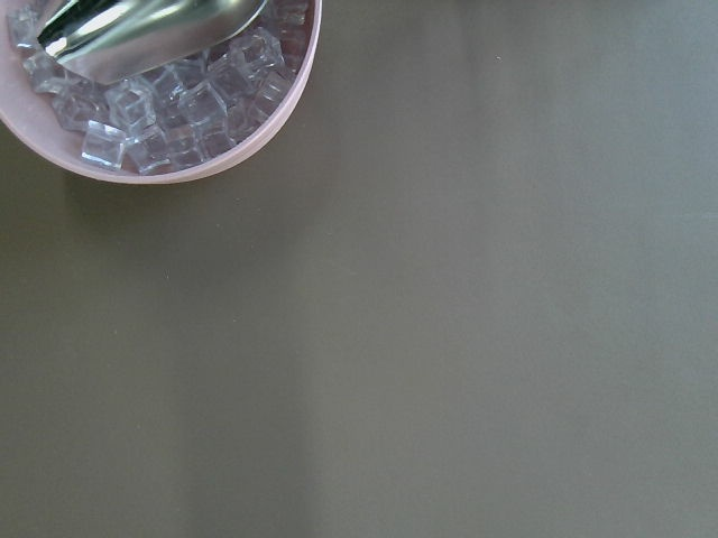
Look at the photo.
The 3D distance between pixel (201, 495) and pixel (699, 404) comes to 35 cm.
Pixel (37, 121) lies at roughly 31 cm from the camera.
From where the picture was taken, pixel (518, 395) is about 36 cm away.
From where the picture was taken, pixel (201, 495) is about 37 cm away.
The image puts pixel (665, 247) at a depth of 37 cm.
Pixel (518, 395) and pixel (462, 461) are 6 cm apart.
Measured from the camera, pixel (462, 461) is 36 cm away.
